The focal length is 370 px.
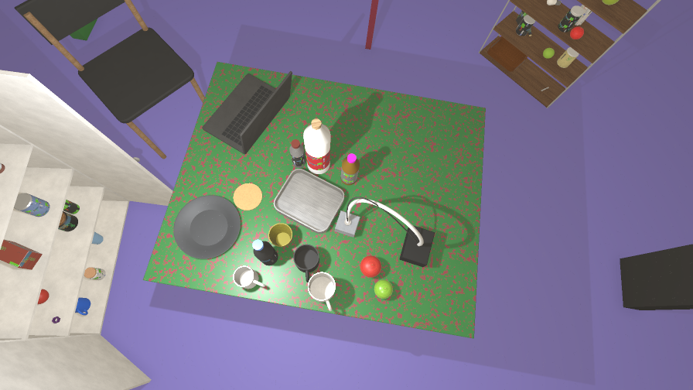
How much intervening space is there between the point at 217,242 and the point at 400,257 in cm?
64.6

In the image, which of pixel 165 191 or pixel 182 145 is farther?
pixel 182 145

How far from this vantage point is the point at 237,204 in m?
1.339

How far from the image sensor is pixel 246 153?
1.406 m

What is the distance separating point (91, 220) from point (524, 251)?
7.688 feet

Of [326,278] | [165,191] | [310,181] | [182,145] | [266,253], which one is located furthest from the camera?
[182,145]

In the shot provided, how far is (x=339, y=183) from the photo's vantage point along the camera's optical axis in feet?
4.554

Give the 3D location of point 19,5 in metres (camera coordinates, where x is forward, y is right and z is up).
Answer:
(1.496, -1.332, 0.771)

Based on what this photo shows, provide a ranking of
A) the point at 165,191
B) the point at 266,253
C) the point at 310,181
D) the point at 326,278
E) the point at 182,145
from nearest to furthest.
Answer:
the point at 266,253, the point at 326,278, the point at 310,181, the point at 165,191, the point at 182,145

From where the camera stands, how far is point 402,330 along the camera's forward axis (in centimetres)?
197.7

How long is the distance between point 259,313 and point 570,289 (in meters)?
1.749

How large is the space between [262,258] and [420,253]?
0.527 meters

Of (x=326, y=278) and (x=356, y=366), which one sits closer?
(x=326, y=278)

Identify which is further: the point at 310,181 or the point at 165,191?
the point at 165,191

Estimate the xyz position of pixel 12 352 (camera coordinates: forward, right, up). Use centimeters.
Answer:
(131.3, -119.4, -56.3)

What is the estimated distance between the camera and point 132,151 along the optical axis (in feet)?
7.302

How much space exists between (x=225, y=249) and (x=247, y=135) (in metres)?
0.402

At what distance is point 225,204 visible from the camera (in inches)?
52.10

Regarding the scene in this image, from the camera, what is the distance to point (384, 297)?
4.012 ft

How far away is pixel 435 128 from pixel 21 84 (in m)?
1.336

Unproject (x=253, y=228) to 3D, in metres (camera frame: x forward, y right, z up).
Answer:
(1.318, -0.335, -0.121)

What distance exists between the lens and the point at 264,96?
1478 millimetres

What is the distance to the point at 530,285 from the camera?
2.086 m
